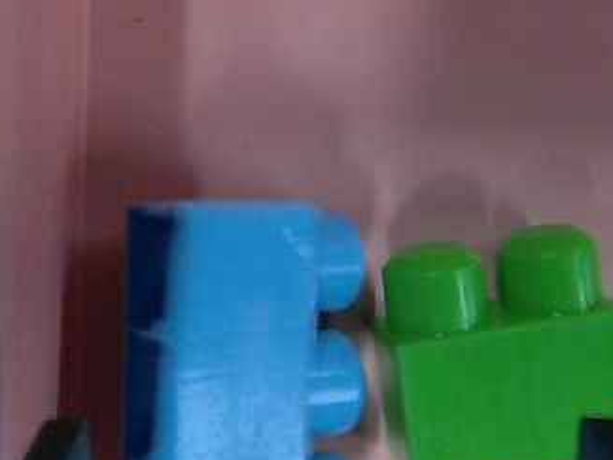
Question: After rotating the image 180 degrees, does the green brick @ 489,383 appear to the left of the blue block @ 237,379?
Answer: yes

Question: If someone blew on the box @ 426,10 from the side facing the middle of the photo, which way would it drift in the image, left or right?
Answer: right

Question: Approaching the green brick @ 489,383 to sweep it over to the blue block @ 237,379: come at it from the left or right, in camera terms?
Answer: right

